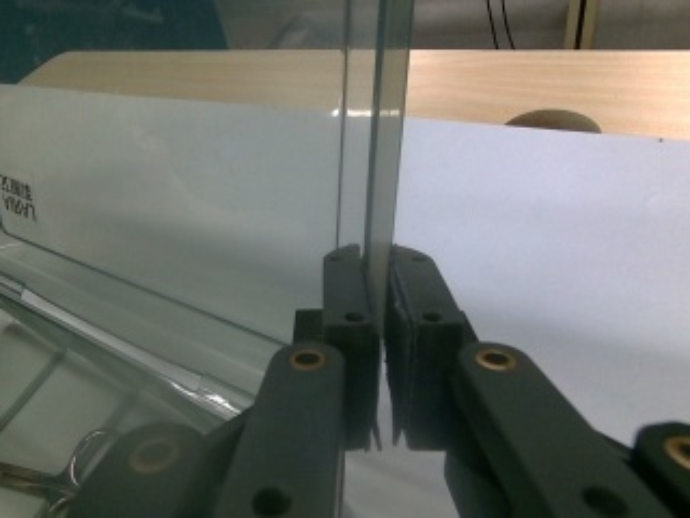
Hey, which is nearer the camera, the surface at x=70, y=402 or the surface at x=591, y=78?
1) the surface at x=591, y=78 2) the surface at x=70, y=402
2
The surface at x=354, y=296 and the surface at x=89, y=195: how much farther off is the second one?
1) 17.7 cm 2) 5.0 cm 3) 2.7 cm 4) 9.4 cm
4
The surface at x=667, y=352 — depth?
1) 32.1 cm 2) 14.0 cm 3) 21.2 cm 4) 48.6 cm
2
